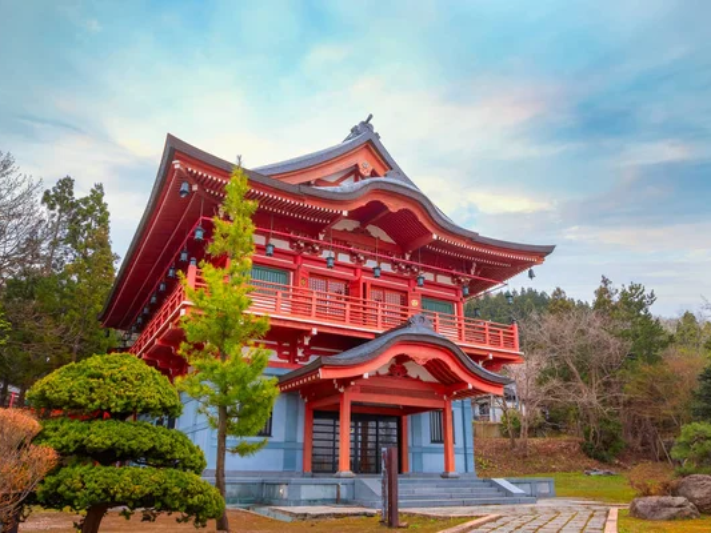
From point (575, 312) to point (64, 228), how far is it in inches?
1210

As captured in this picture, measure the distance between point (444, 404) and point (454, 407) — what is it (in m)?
2.69

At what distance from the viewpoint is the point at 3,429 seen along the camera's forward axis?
5.75 meters

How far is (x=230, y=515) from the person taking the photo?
11.0m

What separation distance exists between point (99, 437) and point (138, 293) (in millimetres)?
17305

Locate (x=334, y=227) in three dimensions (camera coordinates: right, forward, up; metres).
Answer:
(-0.65, 17.16, 1.22)

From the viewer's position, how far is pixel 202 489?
22.6 ft

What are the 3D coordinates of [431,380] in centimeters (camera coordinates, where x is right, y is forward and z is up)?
(210, 1522, -314)

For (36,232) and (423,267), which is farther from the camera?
(36,232)

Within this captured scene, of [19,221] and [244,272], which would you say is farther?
[19,221]

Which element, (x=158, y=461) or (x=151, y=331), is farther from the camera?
(x=151, y=331)

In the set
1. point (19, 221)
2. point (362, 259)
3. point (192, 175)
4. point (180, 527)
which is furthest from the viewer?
point (19, 221)

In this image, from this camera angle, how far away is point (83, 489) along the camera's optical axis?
6.18 m

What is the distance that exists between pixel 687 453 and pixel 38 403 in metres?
20.1

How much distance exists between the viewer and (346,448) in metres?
13.3

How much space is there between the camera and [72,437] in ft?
21.2

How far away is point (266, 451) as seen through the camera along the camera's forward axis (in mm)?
14220

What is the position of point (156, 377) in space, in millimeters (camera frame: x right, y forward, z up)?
(-2597, 7315, -1457)

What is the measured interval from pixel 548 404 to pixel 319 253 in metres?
21.6

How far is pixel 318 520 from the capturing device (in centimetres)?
1018

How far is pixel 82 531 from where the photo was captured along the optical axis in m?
6.63

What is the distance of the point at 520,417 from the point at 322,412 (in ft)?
59.4

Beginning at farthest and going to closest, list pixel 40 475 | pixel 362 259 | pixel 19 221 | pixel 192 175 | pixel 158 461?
1. pixel 19 221
2. pixel 362 259
3. pixel 192 175
4. pixel 158 461
5. pixel 40 475
